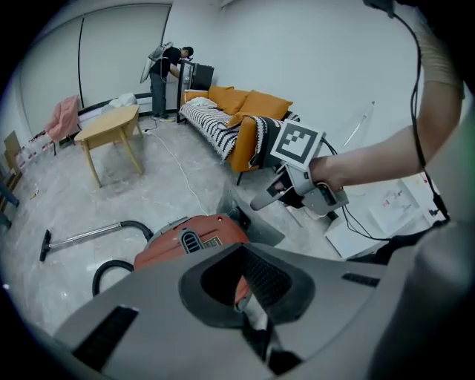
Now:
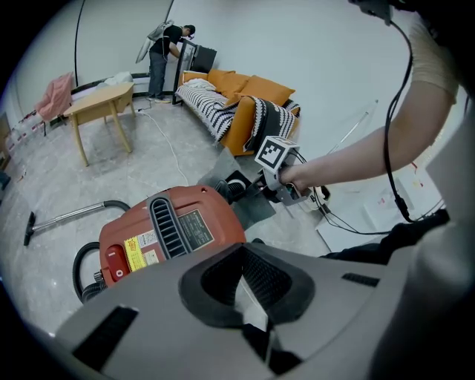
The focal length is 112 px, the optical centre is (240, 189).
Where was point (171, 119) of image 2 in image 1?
[178, 137]
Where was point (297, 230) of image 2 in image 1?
[306, 238]
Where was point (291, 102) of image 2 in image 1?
[290, 113]
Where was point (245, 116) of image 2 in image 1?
[248, 136]
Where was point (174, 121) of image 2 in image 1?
[180, 140]
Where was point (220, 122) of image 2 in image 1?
[224, 142]
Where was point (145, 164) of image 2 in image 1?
[157, 184]
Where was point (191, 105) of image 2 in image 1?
[196, 124]
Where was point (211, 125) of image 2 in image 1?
[217, 144]
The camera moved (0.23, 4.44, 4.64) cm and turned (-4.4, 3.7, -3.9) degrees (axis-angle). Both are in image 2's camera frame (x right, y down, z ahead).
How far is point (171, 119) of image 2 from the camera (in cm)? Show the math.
Same point in image 1: (178, 137)
Lens distortion: too large to triangulate
Depth: about 115.4 cm
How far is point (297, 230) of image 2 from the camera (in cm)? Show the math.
Same point in image 1: (306, 238)
Lens distortion: too large to triangulate
Depth: about 79.8 cm
